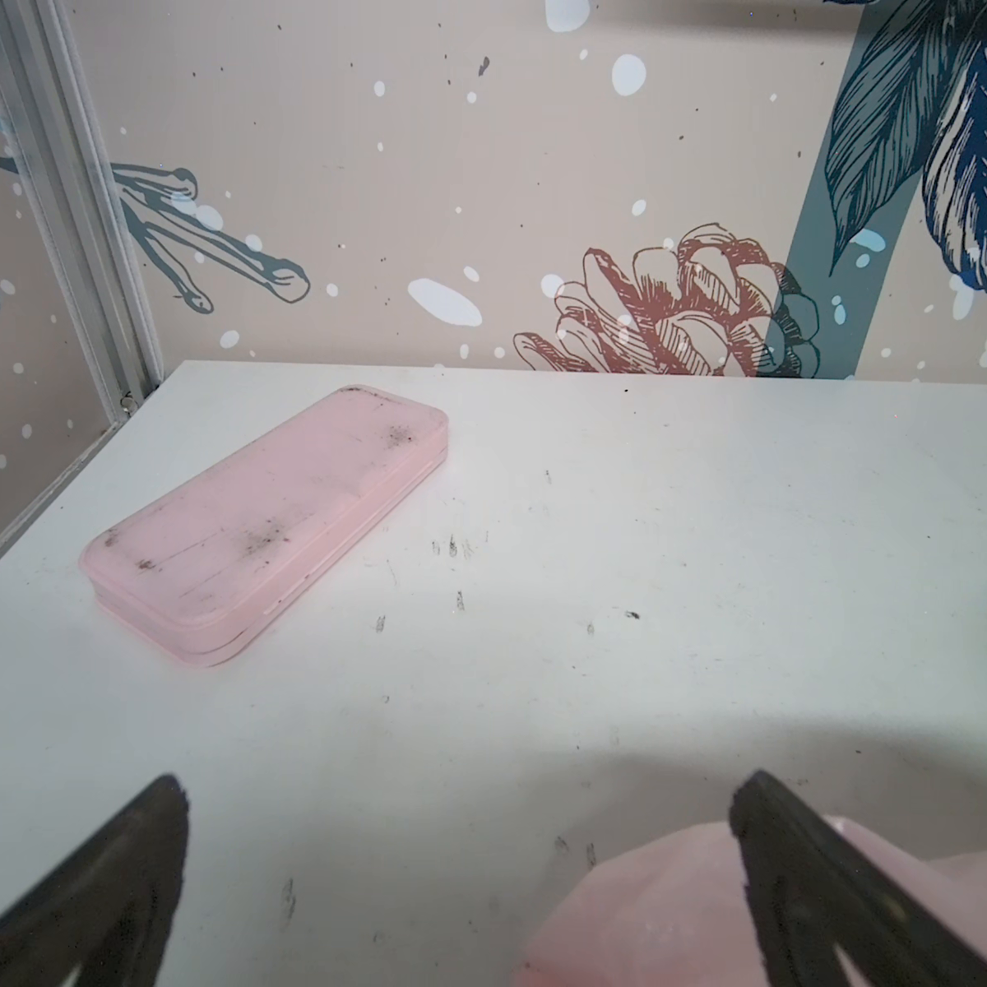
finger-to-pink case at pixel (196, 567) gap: 19.2cm.
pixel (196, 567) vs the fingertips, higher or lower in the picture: Higher.
